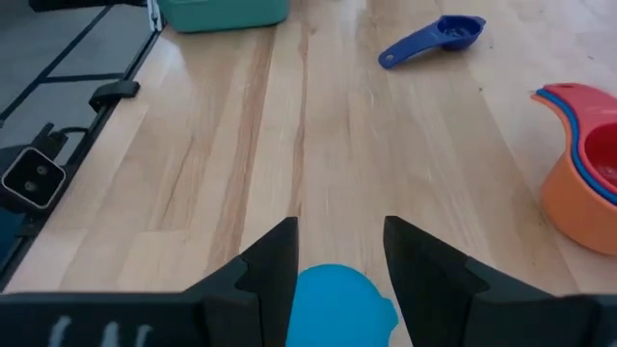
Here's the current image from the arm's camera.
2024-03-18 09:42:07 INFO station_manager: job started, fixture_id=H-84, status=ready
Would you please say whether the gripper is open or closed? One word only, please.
Open
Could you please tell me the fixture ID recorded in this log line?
The fixture ID recorded in the log line is H-84.
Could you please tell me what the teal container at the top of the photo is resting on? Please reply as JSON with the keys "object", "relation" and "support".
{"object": "teal container", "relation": "on", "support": "wooden table"}
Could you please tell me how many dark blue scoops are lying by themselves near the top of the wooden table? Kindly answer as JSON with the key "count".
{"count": 1}
distance the spot at pixel (396, 186) and the orange cup at (578, 197)
Use centimeters. Tell me briefly.
Best guess: 11.7 centimeters.
